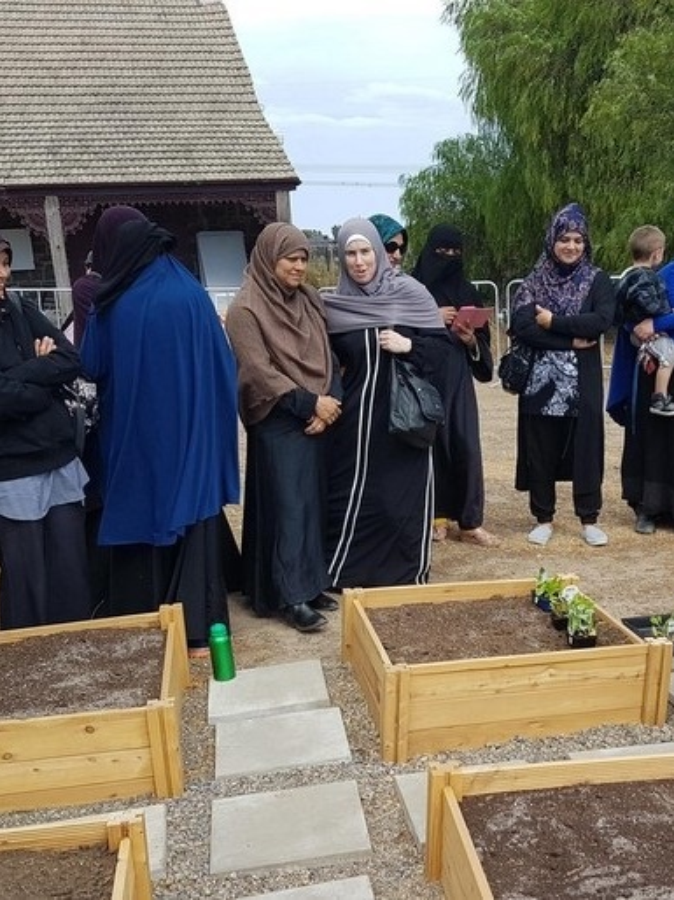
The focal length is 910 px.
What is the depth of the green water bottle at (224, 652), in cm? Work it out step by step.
Opposite edges: (217, 622), (225, 682)
True span ≈ 24.4 cm
Span in the image = √((225 - 217)² + (682 - 622)²) = 61 px
Distance = focal length · true span / span in the image = 910 · 24.4 / 61 = 364.0 cm
